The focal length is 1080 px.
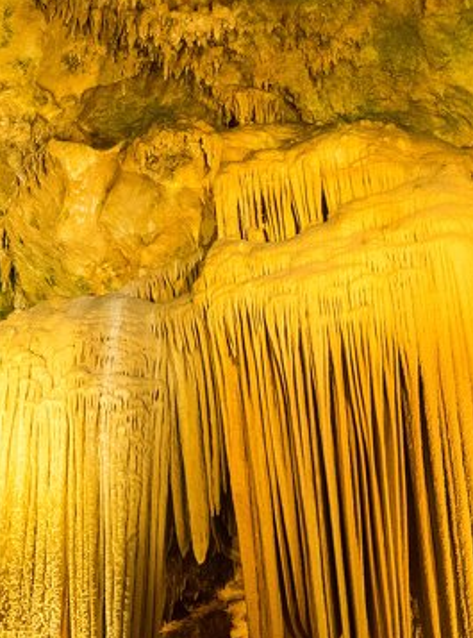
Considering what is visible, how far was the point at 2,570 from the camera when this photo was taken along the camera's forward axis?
4.91 meters

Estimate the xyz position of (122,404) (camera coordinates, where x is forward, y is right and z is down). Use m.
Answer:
(5.20, -0.55, 0.42)

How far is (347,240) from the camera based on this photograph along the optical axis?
4995 millimetres

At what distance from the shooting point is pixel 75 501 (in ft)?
16.3

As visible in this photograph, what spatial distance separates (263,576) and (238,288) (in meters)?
1.36

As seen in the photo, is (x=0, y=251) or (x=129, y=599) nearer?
(x=129, y=599)

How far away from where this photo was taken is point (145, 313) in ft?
18.1

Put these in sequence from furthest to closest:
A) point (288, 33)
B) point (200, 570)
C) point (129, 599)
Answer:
point (200, 570) → point (288, 33) → point (129, 599)

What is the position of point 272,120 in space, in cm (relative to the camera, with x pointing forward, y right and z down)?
(586, 18, -103)

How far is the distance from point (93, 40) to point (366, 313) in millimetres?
1931

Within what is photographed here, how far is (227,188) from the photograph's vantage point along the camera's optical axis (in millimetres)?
5438

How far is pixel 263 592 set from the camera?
4.78m

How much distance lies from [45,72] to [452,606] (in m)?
3.27

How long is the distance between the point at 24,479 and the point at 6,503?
0.14m

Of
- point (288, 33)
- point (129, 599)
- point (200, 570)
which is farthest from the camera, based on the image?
point (200, 570)

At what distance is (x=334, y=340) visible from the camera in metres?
4.97

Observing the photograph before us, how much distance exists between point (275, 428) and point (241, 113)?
69.8 inches

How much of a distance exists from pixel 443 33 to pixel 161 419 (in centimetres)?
233

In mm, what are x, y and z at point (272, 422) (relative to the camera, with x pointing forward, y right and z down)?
(5026, 166, 485)

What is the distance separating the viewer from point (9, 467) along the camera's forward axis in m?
5.12

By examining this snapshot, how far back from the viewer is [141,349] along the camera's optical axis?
5.34m

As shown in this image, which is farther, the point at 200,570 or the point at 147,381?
the point at 200,570

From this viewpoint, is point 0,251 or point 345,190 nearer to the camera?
point 345,190
